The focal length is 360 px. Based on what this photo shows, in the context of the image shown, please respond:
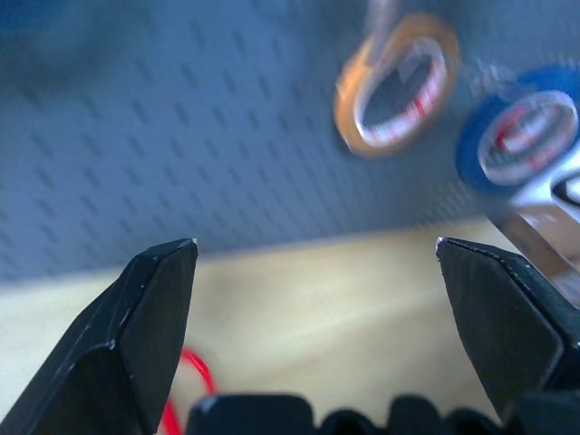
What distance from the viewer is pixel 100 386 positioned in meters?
0.06

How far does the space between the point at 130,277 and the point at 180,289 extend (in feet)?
0.06

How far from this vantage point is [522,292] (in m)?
0.07

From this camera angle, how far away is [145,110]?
8.53 inches

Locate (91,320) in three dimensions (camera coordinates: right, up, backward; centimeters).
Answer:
(-3.7, -1.9, -6.6)

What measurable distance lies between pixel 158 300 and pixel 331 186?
0.28 m

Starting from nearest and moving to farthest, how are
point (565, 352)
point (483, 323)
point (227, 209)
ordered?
point (565, 352)
point (483, 323)
point (227, 209)

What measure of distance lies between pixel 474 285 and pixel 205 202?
9.51 inches

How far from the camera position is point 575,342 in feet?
0.20

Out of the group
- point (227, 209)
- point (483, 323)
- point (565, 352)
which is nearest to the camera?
point (565, 352)

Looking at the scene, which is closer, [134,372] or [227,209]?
[134,372]

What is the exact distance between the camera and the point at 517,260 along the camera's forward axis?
0.265 ft

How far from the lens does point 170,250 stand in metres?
0.09

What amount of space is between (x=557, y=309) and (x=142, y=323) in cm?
7.9

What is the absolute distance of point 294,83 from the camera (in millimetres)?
241

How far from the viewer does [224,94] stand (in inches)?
9.08

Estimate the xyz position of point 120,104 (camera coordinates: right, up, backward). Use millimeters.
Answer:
(-99, 68, -208)

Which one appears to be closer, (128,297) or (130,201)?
(128,297)

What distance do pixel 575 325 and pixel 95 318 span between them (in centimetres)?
8.7

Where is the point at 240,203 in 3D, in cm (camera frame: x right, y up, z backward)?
(-4.3, 1.4, -31.5)

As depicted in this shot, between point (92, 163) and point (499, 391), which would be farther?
point (92, 163)

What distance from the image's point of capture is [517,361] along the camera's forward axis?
0.231 feet

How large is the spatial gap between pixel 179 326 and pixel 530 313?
3.08 inches
